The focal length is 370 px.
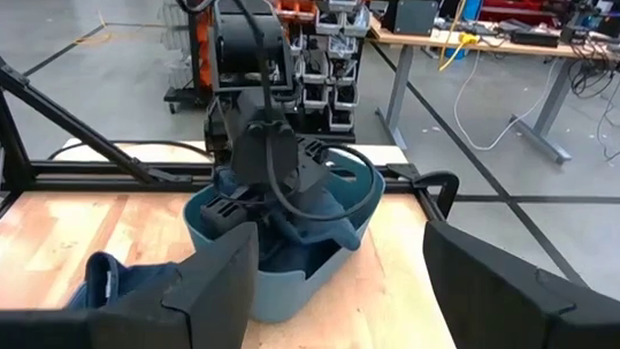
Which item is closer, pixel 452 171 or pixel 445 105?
pixel 452 171

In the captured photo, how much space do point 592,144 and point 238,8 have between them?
339.5 centimetres

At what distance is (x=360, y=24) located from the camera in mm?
2067

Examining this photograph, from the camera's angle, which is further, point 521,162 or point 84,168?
point 521,162

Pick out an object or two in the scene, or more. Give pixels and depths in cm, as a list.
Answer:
- hat (107, 282): 43.1 cm
- bin (280, 252): 47.5 cm

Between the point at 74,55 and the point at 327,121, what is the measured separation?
2668mm

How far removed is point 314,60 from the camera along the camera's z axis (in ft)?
7.326

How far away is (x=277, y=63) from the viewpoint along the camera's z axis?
379 millimetres

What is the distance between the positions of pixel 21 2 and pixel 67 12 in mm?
708

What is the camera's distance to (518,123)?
2995mm

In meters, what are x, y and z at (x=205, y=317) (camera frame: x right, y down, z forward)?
(-0.019, 0.025, 0.065)

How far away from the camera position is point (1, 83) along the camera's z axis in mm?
540

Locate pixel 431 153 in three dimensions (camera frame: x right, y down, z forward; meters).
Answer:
(0.835, -0.142, 2.563)

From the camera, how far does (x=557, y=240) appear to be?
192.9cm

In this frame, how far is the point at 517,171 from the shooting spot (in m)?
2.475

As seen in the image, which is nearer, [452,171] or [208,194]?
[208,194]

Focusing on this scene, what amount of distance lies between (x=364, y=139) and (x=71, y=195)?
83.62 inches

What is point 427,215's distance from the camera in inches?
27.18
